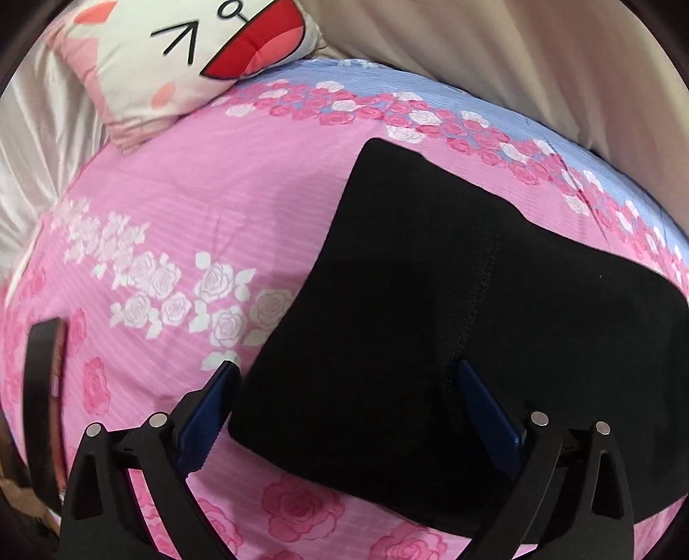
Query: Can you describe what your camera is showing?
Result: A black piece of fabric lies on a pink bedspread with rose prints, with a cartoon-face pillow behind it and your two gripper fingers in front.
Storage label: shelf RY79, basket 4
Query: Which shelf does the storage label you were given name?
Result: The label names shelf RY79.
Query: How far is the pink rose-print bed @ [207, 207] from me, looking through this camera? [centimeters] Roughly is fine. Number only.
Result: 17
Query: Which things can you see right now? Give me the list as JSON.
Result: ["black folded cloth", "pink floral bedspread", "white and pink pillow with a cartoon face", "beige fabric", "dark flat object at the left edge", "gripper fingers"]
